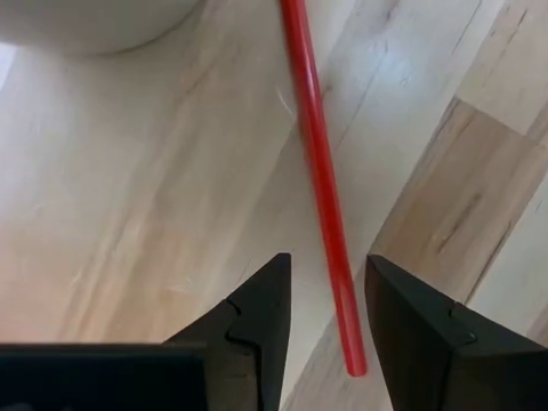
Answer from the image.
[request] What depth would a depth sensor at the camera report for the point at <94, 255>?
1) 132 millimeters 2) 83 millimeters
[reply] 1)
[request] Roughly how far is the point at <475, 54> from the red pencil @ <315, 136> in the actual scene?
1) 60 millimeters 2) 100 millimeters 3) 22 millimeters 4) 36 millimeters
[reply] 1)
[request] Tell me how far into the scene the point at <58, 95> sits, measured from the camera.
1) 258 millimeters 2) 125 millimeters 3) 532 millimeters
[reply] 2)
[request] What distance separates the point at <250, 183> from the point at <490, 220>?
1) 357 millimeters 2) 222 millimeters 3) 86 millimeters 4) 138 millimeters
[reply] 3)
